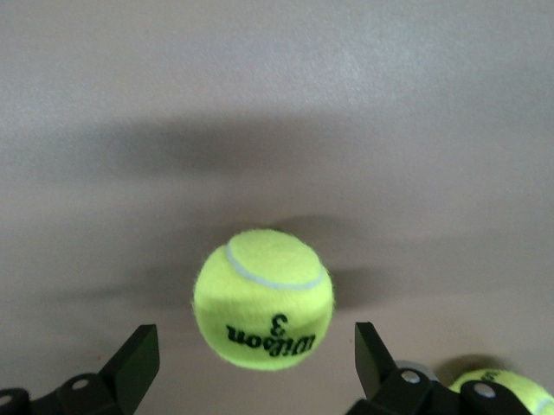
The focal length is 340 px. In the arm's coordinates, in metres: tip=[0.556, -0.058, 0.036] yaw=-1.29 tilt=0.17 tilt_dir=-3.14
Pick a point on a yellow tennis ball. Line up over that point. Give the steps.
Yellow tennis ball: pixel (264, 298)
Spot straight below the gripper: (256, 330)
Error right in the picture ≈ 0.006 m
Error up in the picture ≈ 0.026 m
Picture right, in the arm's axes = (cos(yaw), sin(yaw)) = (cos(-1.29), sin(-1.29)) = (0.277, -0.961)
Picture up, in the arm's axes = (-sin(yaw), cos(yaw)) = (0.961, 0.277)
Move = error right × picture right + error up × picture up = 0.006 × (0.277, -0.961) + 0.026 × (0.961, 0.277) = (0.027, 0.001) m
New position = tip + move = (0.556, -0.058) + (0.027, 0.001) = (0.583, -0.057) m
Distance to move = √(0.027² + 0.001²) = 0.027 m
Lined up before the move (within 0.02 m)? 0.027 ≥ 0.02, so no
